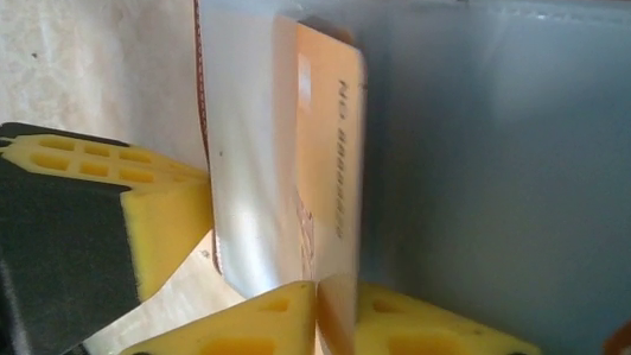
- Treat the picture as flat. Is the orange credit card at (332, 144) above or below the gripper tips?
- above
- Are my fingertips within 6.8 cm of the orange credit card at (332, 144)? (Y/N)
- Y
